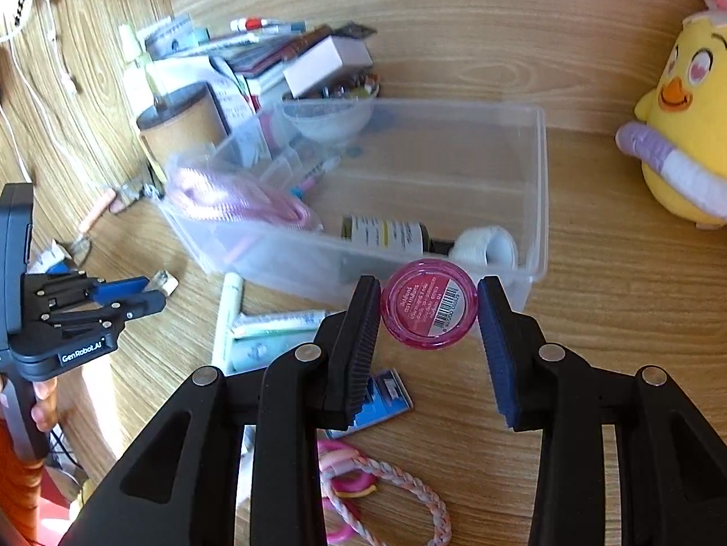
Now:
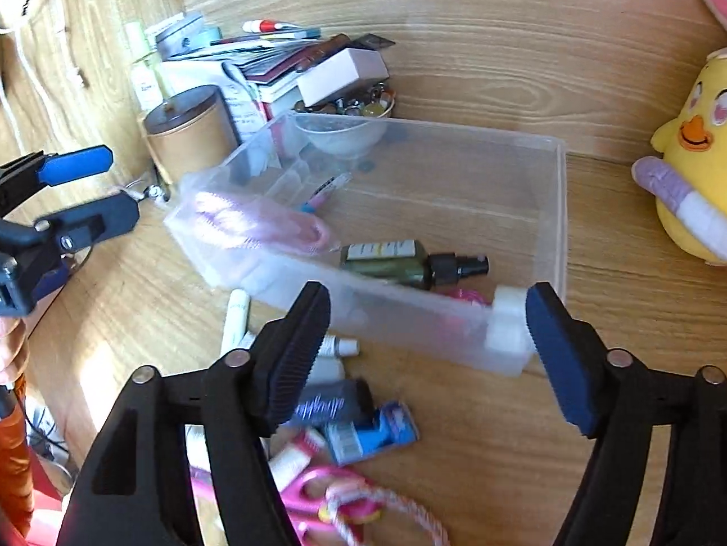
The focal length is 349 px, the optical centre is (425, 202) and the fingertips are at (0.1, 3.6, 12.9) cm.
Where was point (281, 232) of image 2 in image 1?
[264, 210]
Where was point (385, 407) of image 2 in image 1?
[378, 377]
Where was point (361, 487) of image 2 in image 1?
[354, 460]
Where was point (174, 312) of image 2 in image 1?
[171, 301]
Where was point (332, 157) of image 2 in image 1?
[321, 145]
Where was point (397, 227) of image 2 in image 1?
[387, 206]
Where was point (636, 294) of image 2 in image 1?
[627, 257]
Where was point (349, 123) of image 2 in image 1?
[335, 109]
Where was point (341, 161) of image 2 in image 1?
[330, 149]
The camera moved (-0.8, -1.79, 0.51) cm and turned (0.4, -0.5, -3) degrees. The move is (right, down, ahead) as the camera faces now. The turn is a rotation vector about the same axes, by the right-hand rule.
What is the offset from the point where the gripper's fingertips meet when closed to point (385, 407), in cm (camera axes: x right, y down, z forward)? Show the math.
In image 1: (378, 377)
Lens distortion: too large to triangulate
Depth ≈ 17.0 cm
Right of the camera ≈ -2.2 cm
Down from the camera ≈ 11.5 cm
From the fingertips = (right, down, depth) − fingertips = (-2.2, 11.5, 17.0) − (0.1, 3.6, 12.9) = (-2.3, 7.9, 4.1) cm
If I closed now, would that point be between the fingertips? no
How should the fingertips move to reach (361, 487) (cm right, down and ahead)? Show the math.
In image 1: (354, 460)
Lens distortion: too large to triangulate
Depth ≈ 12.7 cm
Right of the camera ≈ -3.2 cm
Down from the camera ≈ 14.1 cm
From the fingertips = (right, down, depth) − fingertips = (-3.2, 14.1, 12.7) − (0.1, 3.6, 12.9) = (-3.3, 10.5, -0.2) cm
If I closed now, would that point be between the fingertips? no
